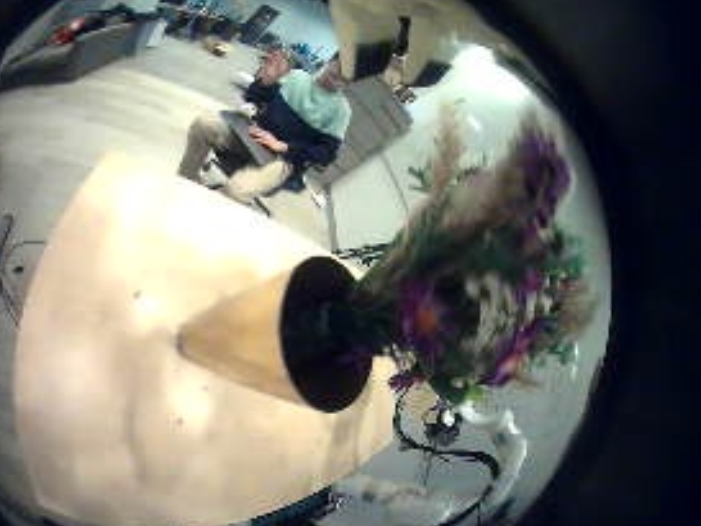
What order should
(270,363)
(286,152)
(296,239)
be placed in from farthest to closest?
1. (286,152)
2. (296,239)
3. (270,363)

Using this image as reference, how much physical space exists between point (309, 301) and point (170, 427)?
0.995 feet

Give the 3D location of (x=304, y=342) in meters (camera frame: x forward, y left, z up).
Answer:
(0.140, 0.032, -0.062)

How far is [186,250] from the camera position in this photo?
25.4 centimetres

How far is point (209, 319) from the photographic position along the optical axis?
13.1cm

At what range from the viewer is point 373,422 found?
645mm

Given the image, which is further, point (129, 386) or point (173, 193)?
point (173, 193)

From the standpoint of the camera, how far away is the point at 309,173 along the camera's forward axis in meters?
2.205

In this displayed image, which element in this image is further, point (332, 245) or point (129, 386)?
point (332, 245)

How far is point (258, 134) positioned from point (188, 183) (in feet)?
2.008

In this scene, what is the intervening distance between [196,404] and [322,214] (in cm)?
213.2

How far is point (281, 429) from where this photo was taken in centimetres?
30.8

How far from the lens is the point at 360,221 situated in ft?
6.389

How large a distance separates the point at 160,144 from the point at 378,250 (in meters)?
1.615

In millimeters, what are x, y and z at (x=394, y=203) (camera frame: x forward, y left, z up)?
(1794, -407, 516)

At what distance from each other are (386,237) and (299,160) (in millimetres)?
1011

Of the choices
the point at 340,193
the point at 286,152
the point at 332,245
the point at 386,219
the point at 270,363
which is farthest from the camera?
the point at 340,193

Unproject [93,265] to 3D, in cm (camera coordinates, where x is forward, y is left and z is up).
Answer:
(10.4, 35.0, 1.0)

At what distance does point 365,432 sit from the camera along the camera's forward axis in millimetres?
586

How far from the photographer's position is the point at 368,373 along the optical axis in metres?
0.138

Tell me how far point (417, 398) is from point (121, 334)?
92.1cm

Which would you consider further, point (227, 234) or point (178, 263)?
point (227, 234)

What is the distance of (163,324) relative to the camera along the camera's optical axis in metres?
0.183
